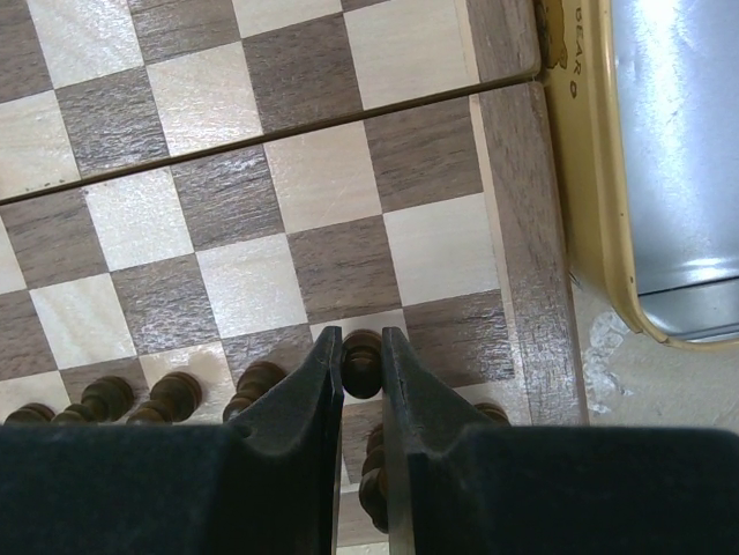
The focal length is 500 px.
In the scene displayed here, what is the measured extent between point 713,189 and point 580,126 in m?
0.066

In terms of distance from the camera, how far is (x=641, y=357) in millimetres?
180

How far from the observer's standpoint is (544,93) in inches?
6.02

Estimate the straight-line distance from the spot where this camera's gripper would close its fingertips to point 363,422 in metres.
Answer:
0.036

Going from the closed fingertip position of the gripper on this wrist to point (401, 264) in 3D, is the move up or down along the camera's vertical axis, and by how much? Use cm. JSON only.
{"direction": "up", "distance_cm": 2.2}

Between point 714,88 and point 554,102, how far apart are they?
0.185 ft

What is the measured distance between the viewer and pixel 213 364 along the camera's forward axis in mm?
167

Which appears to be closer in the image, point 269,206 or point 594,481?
point 594,481

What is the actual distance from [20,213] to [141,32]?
0.231 ft

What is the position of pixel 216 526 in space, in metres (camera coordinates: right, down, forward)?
(-0.011, 0.019, 0.037)

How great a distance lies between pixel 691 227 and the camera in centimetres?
16.6

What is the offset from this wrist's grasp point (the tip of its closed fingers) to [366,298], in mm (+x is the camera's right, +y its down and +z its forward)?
(1, -11, 9)

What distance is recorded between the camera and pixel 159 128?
15.2cm

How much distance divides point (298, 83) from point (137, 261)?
0.076 m

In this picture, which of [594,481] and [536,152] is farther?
[536,152]

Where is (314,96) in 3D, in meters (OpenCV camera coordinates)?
(-0.016, -0.052, 0.147)

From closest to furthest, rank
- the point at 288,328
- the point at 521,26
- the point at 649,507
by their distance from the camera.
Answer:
1. the point at 649,507
2. the point at 521,26
3. the point at 288,328

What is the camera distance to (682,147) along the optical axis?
0.531 ft

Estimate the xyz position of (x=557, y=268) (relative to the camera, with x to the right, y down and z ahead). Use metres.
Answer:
(0.056, -0.003, 0.151)

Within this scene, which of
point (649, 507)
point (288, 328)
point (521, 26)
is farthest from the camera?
point (288, 328)

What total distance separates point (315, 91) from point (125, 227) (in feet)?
0.243

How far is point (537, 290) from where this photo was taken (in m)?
0.153

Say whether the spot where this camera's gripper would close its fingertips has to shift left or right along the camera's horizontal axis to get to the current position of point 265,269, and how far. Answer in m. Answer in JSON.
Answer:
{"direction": "left", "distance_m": 0.031}

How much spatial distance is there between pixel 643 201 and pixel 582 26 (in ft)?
0.233

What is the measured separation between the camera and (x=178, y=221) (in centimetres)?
15.8

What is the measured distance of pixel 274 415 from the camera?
81 mm
